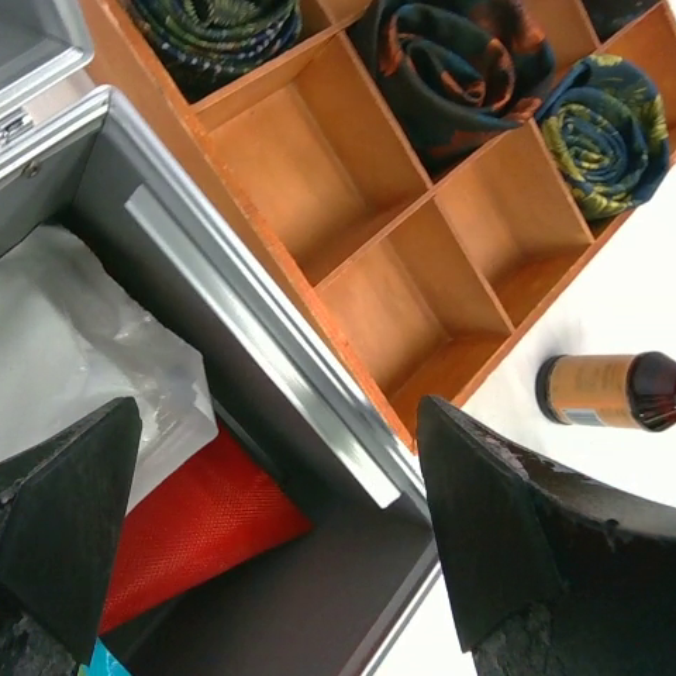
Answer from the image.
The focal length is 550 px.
(1) Does the brown bottle appear on the left or right relative to the tool tip?
Solution: Right
(2) How far should I advance the hand so its fingertips are level with the brown bottle in cm?
Solution: Approximately 8.0 cm
